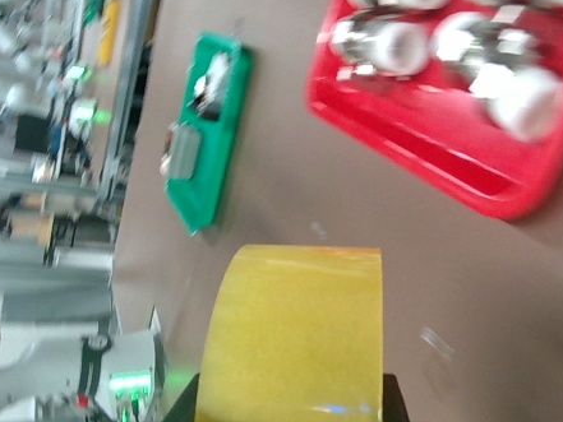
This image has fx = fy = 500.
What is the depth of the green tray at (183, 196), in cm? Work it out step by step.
Real size ≈ 33.5 cm
Opposite edges: (184, 221), (229, 36)
Apparent size = √((229 − 184)² + (221 − 36)²) = 190 px
Distance from the camera = focal length × real size ÷ apparent size = 500 × 33.5 ÷ 190 = 88.2 cm
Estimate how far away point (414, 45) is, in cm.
41.0
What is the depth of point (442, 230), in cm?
39.2
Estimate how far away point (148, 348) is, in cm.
105.0
